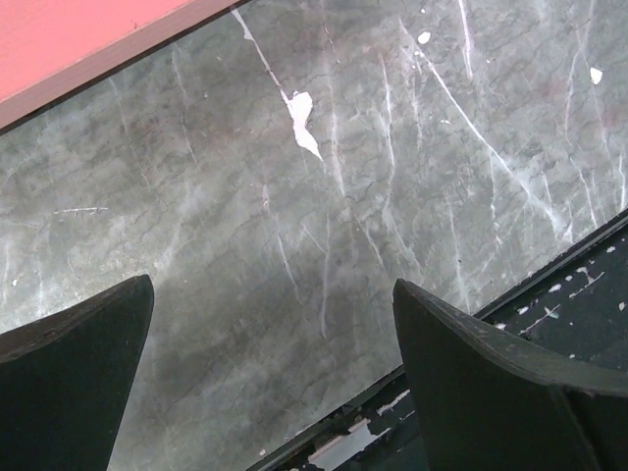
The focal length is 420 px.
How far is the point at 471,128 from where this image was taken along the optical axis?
0.22 metres

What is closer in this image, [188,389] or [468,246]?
[188,389]

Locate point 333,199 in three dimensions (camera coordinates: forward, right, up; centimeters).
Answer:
(20.0, 0.9, 1.7)

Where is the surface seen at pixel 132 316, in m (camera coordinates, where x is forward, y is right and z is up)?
(0.128, -0.056, -0.025)

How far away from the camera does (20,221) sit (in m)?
0.16

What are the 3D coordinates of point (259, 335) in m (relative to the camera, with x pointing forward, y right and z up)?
(0.182, -0.024, -0.043)

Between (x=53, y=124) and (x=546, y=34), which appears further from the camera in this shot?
(x=546, y=34)

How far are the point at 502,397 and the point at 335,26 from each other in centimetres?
19.2

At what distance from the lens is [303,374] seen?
185 mm

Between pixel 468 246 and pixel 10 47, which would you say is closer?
pixel 10 47

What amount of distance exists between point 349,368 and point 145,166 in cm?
12.7

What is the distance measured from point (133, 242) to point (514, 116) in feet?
0.67

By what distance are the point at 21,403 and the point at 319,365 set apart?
0.13 meters

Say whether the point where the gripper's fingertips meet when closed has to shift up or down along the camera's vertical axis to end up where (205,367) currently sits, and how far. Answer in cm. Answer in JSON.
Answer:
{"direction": "down", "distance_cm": 3.7}

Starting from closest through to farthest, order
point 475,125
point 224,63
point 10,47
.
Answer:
point 10,47, point 224,63, point 475,125

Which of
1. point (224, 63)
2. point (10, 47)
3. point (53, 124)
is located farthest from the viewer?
point (224, 63)

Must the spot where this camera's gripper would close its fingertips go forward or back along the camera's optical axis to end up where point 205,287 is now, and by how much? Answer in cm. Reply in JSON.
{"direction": "forward", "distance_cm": 3.1}

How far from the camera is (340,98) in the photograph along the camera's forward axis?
0.21 m

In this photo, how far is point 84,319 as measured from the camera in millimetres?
98

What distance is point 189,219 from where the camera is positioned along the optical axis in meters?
0.18

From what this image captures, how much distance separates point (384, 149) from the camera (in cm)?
21.0

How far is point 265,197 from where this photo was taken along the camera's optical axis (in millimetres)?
191

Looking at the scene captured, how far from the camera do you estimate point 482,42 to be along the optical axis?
0.23 m

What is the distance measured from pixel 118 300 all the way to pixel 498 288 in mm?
177

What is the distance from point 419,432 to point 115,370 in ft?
0.46

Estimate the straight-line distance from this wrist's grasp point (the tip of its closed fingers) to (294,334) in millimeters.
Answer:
46

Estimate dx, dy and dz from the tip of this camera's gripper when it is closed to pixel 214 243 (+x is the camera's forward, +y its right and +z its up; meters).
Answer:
(0.034, -0.028, 0.015)
